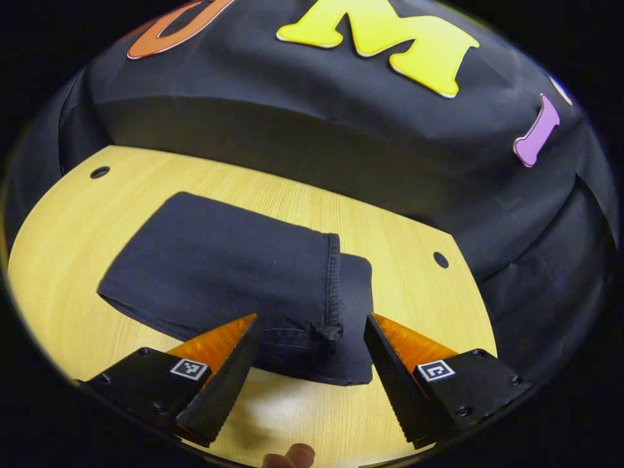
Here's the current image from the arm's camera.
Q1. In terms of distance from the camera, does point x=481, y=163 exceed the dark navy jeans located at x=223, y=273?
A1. Yes.

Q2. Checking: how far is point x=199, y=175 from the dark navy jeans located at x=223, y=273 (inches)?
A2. About 10.5 in.

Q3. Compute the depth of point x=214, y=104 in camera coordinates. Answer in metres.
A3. About 0.289 m.

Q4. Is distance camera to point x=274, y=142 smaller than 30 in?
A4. Yes.

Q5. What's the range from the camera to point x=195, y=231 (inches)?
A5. About 10.1 in.

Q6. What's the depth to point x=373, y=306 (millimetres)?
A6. About 274 mm.

